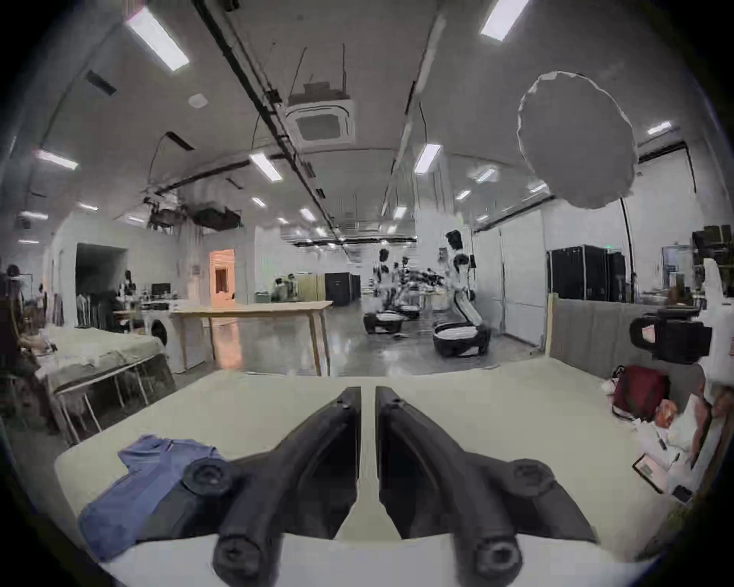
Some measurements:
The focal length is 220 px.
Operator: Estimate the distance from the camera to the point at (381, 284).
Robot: ~3.89 meters.
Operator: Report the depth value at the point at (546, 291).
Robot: ~2.09 meters.
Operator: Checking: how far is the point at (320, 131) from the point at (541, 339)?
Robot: ~4.26 meters.
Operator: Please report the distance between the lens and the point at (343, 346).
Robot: ~3.33 meters.
